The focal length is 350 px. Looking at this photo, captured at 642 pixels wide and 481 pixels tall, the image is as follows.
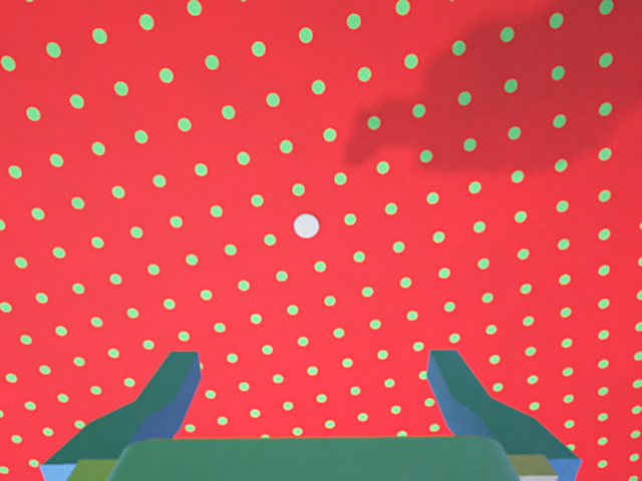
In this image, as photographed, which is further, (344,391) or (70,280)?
(344,391)

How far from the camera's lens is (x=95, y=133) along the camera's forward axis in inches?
9.80

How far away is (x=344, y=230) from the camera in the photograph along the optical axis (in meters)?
0.277

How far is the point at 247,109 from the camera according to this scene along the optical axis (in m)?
0.246

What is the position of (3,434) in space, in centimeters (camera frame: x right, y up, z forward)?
(-30.3, -18.5, 33.5)

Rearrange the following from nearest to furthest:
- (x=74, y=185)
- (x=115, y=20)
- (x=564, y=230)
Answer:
(x=115, y=20) < (x=74, y=185) < (x=564, y=230)

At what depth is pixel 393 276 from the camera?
11.45 inches

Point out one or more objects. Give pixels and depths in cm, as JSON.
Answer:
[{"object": "coin", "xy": [306, 225], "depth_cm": 27.3}]

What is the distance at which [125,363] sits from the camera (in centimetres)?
31.2

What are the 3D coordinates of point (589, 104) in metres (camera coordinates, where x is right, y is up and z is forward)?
(0.192, 0.097, 0.251)

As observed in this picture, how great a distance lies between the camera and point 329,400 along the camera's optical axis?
33.1 cm

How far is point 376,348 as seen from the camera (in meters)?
0.313

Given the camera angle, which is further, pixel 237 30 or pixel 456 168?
pixel 456 168

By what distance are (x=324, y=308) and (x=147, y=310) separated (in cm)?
14.9

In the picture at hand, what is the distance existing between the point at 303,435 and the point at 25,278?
28.0cm

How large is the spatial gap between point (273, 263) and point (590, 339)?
0.956 ft

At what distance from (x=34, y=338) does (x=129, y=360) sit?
8.0 centimetres

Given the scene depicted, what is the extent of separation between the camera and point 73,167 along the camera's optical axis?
256 mm
